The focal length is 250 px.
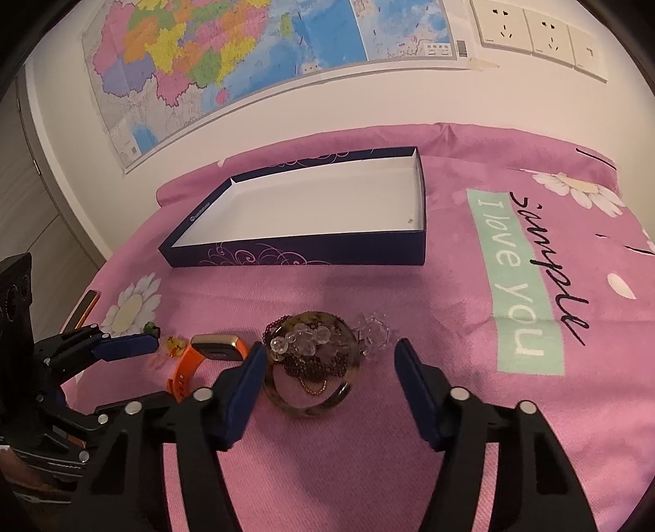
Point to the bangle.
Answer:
(311, 368)

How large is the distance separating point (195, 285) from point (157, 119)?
516mm

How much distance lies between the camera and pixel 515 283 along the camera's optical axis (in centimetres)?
14.2

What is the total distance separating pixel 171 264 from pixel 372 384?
0.915 ft

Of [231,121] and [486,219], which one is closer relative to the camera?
[486,219]

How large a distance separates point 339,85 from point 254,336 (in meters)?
0.381

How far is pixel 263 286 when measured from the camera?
0.208 metres

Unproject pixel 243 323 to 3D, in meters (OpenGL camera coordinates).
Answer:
(-0.065, -0.031, -0.184)

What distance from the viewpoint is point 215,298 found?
0.703ft

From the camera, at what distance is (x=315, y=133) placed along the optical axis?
38.1 cm

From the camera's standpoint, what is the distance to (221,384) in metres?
0.081

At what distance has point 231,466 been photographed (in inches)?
4.27

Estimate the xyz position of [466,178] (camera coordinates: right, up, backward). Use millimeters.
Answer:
(162, 124, -245)

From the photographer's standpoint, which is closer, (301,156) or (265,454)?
(265,454)

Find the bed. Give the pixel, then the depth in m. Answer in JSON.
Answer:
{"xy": [368, 450], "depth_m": 0.103}

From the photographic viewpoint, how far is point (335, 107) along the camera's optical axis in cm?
33.6

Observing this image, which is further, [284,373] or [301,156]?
[301,156]

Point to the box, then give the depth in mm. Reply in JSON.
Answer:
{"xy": [311, 213], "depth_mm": 267}

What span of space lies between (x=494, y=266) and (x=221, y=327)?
0.712 ft

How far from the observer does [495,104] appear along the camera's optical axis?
9.58 inches
